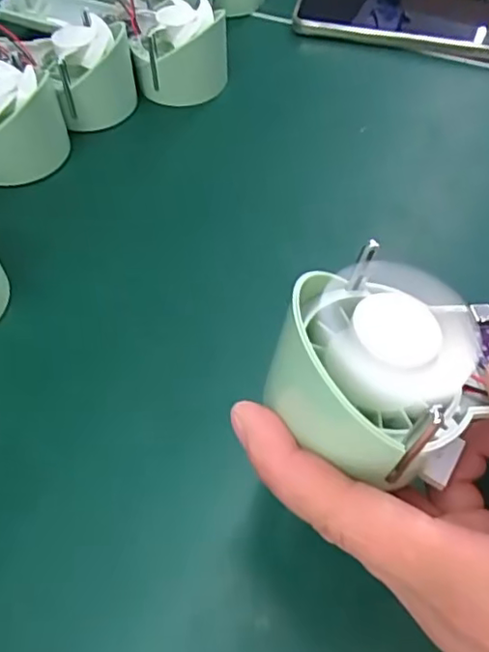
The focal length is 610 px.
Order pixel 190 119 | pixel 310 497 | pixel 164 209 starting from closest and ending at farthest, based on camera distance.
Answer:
pixel 310 497 → pixel 164 209 → pixel 190 119

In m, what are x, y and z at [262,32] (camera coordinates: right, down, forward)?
(0.014, -0.231, 0.479)

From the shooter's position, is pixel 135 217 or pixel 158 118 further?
pixel 158 118

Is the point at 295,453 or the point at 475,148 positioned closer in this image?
the point at 295,453

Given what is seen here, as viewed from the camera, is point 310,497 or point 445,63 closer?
point 310,497

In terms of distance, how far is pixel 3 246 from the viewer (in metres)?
0.321

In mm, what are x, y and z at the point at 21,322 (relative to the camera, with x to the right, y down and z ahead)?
(-109, -2, 301)

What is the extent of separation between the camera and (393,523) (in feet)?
0.525

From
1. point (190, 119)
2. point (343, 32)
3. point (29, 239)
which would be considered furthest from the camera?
point (343, 32)

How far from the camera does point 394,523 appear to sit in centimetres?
16.0

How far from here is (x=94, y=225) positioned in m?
0.348

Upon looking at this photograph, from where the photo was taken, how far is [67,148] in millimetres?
384

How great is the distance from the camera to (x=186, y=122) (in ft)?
1.334

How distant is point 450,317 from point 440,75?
0.301 metres

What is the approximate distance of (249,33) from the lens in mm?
477

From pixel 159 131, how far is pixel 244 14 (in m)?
0.159

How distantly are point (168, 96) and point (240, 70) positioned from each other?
0.060 m

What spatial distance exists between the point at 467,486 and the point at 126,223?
236 mm

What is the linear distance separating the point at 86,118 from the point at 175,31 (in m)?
0.078

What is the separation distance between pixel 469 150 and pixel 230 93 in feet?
0.558

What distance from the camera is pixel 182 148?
15.49 inches

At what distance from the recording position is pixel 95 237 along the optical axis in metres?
0.345

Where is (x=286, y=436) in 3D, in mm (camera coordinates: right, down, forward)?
(13, 33, 181)
